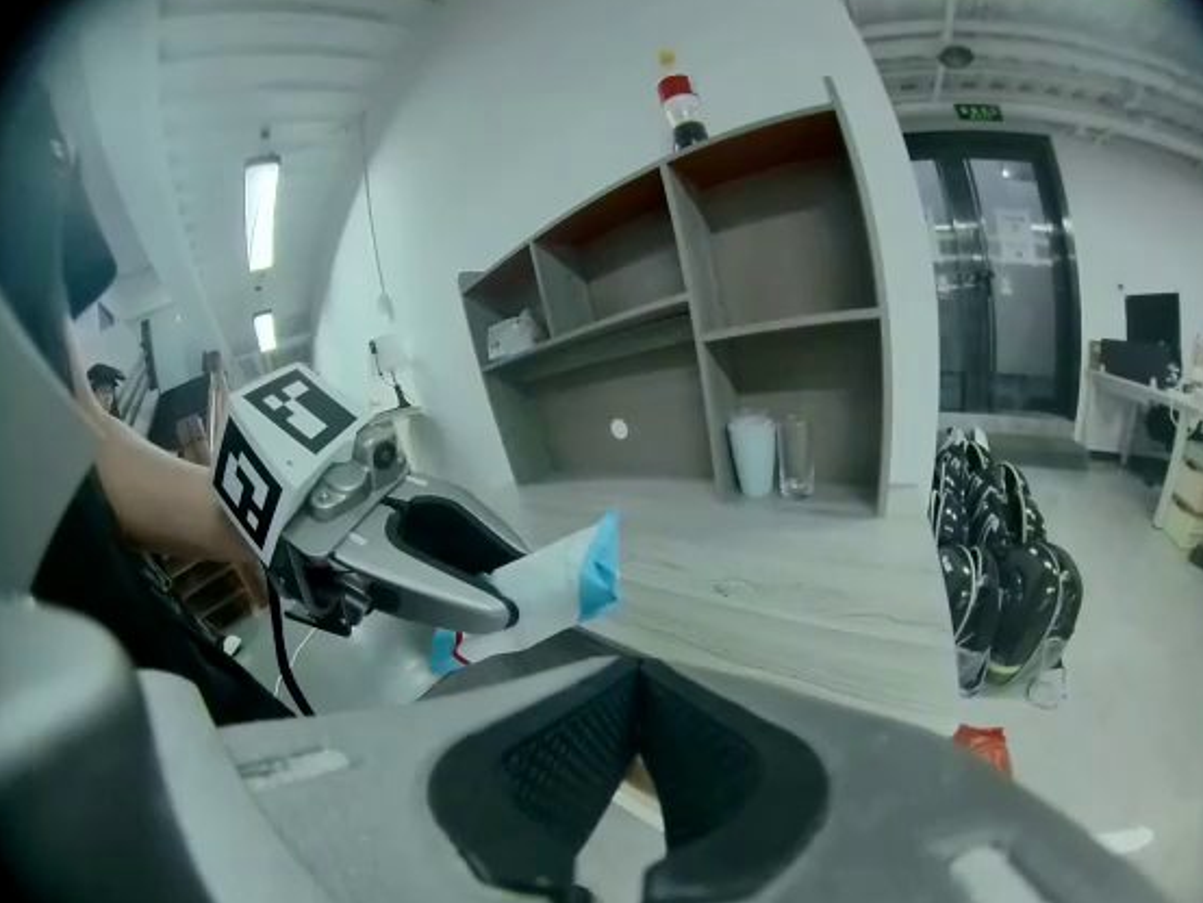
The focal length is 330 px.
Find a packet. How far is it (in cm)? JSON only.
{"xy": [552, 571], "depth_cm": 16.4}
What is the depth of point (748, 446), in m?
0.527
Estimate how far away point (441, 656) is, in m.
0.173
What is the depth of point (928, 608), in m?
0.254
